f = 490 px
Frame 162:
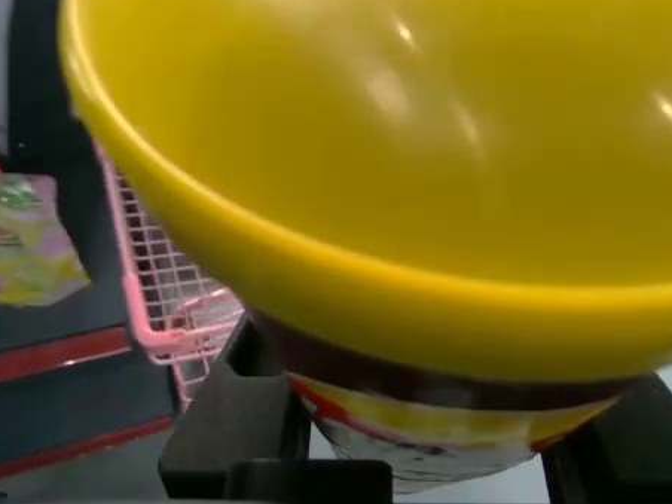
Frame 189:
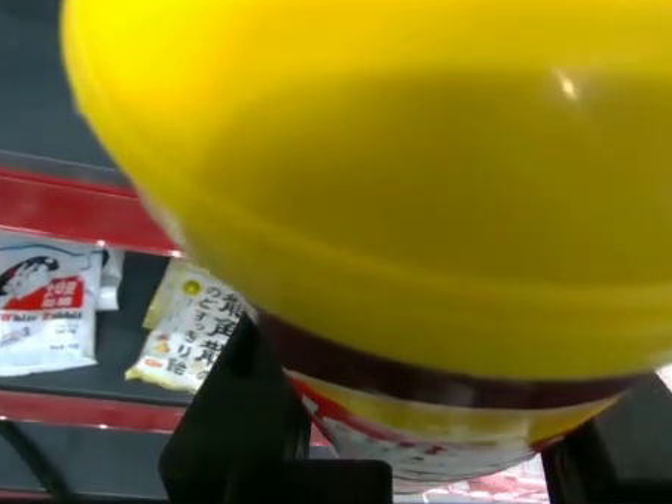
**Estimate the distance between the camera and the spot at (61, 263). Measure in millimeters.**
Looks like 673 millimeters.

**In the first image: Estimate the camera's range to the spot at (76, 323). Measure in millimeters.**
About 684 millimeters.

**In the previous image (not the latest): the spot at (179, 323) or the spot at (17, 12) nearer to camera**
It's the spot at (17, 12).

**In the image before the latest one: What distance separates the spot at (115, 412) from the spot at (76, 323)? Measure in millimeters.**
Looks like 401 millimeters.

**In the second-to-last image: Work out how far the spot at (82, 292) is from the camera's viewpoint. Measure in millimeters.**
It's about 699 millimeters away.

